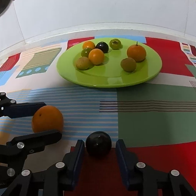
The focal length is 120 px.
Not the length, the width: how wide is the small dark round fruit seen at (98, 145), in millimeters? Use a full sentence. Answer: The real-world width of the small dark round fruit seen at (98, 145) is close to 26 mm.
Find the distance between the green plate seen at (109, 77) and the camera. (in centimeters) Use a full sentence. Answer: From the viewpoint of this photo, the green plate seen at (109, 77) is 19.3 cm away.
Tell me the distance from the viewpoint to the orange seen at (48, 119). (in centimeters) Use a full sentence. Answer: The orange seen at (48, 119) has a depth from the camera of 12.0 cm.
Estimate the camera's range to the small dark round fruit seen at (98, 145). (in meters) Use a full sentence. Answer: The small dark round fruit seen at (98, 145) lies at roughly 0.109 m from the camera.
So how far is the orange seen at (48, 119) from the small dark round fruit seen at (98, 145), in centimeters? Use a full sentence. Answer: A straight line from the orange seen at (48, 119) to the small dark round fruit seen at (98, 145) would be 6.1 cm long.
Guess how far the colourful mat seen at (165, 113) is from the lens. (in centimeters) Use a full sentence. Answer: From where the picture was taken, the colourful mat seen at (165, 113) is about 14.9 cm away.
